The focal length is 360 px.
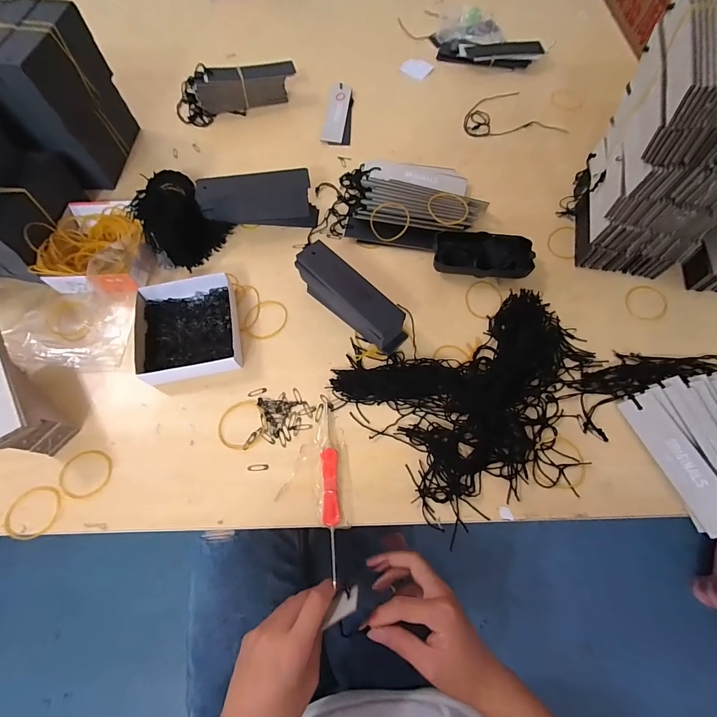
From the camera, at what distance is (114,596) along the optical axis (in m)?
0.91

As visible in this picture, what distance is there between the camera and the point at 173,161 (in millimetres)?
496

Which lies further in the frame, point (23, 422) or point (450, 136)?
point (450, 136)

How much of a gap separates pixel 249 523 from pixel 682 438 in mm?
401

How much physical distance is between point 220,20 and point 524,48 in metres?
0.54

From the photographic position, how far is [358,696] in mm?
374

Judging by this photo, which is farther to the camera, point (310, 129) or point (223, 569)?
point (310, 129)

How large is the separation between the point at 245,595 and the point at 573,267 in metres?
0.53

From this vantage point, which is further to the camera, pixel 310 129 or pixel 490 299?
pixel 310 129

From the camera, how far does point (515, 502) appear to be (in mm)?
323

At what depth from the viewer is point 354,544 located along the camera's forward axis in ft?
1.54

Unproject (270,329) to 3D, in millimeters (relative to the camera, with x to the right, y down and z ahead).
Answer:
(-97, -31, 394)

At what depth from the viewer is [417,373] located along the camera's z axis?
36.3cm

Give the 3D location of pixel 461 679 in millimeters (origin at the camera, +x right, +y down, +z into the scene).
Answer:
(86, 268, 300)

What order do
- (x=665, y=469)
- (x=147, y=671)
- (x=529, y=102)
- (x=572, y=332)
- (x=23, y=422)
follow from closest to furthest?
(x=23, y=422) < (x=665, y=469) < (x=572, y=332) < (x=529, y=102) < (x=147, y=671)

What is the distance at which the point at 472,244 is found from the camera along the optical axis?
1.366 feet

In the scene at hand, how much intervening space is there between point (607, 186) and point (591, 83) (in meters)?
0.33

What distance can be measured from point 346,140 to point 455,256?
25.5 cm

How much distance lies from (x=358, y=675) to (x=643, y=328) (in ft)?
1.62

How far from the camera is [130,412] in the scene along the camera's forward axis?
0.35m

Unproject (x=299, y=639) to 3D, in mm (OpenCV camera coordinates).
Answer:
(-48, 228, 291)

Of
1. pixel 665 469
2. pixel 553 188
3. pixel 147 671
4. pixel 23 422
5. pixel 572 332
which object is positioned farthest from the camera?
pixel 147 671

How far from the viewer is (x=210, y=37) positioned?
0.63 m
